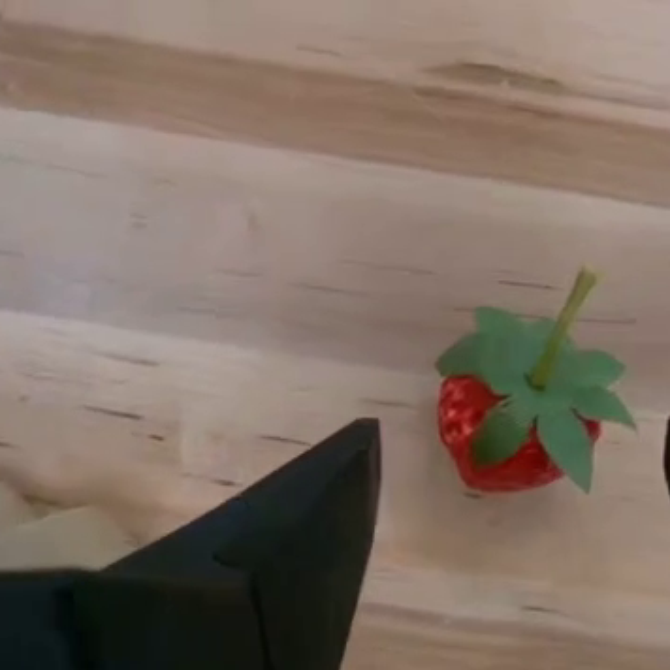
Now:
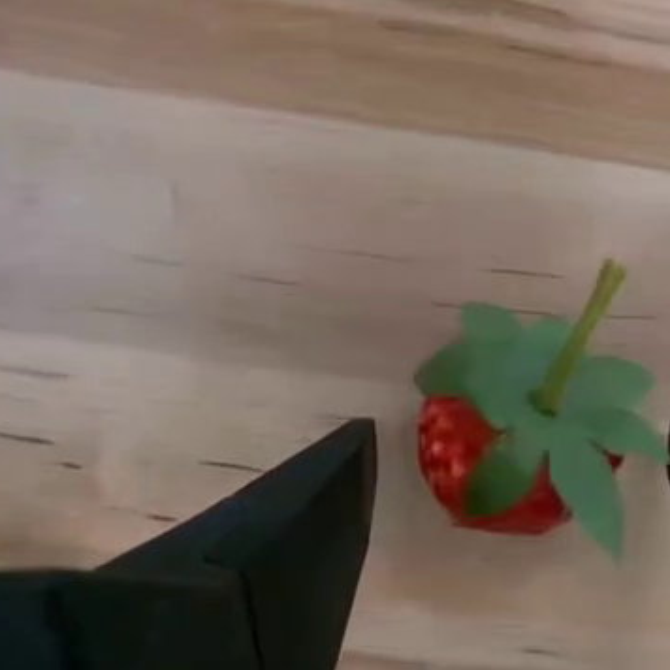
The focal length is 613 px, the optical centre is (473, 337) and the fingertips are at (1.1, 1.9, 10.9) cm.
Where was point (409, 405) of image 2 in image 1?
[431, 386]
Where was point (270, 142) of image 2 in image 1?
[329, 180]
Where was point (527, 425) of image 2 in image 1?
[521, 395]
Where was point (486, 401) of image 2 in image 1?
[490, 377]
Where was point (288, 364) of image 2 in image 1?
[336, 355]
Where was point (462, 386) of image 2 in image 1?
[472, 367]
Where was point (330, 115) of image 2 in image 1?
[376, 160]
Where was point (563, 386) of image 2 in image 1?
[549, 367]
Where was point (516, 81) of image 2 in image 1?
[521, 134]
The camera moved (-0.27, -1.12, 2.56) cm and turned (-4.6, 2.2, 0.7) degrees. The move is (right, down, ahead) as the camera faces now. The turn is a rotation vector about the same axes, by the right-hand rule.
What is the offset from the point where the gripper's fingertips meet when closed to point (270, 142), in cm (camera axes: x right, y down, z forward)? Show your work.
In image 1: (329, 180)
Lens distortion: small
Without the rotation = (329, 180) rotated by (4.6, -2.2, -0.7) degrees = (298, 126)
Parallax in x = 298 - 270 = 28 px
Pixels from centre = 298 - 473 = -175 px
Depth = (focal length * move right - pixels from centre * move ahead) / parallax = (613 * (-0.27) - (-175) * 2.56) / 28 = (-165.51 - (-448)) / 28 = 282.49 / 28 = 10.1 cm
Right of the camera = (x - centre x) * depth / focal length = (270 - 473) * 10.1 / 613 = -3.3 cm
Down from the camera = (y - centre y) * depth / focal length = (142 - 337) * 10.1 / 613 = -3.2 cm
From the fingertips = (right, down, depth) - fingertips = (-3.3, -3.2, 10.1) - (1.1, 1.9, 10.9) = (-4.4, -5.1, -0.8) cm
Is that point where the fingertips would close? no
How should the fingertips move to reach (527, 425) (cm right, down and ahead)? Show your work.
In image 1: (521, 395)
Lens distortion: small
Without the rotation = (521, 395) rotated by (4.6, -2.2, -0.7) degrees = (498, 345)
Parallax in y = 345 - 425 = -80 px
Pixels from centre = 345 - 337 = 8 px
Depth = (focal length * move down - pixels from centre * move ahead) / parallax = (613 * (-1.12) - 8 * 2.56) / (-80) = (-686.56 - 20.48) / (-80) = -707.04 / (-80) = 8.8 cm
Right of the camera = (x - centre x) * depth / focal length = (527 - 473) * 8.8 / 613 = 0.8 cm
Down from the camera = (y - centre y) * depth / focal length = (425 - 337) * 8.8 / 613 = 1.3 cm
From the fingertips = (right, down, depth) - fingertips = (0.8, 1.3, 8.8) - (1.1, 1.9, 10.9) = (-0.3, -0.6, -2.1) cm
Is that point where the fingertips would close? maybe
